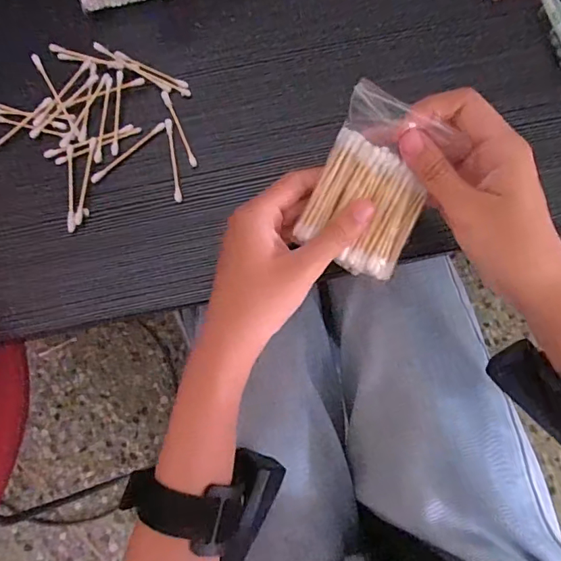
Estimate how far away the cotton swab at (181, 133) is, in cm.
36.8
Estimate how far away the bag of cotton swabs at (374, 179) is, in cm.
28.3
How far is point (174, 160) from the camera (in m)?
0.359
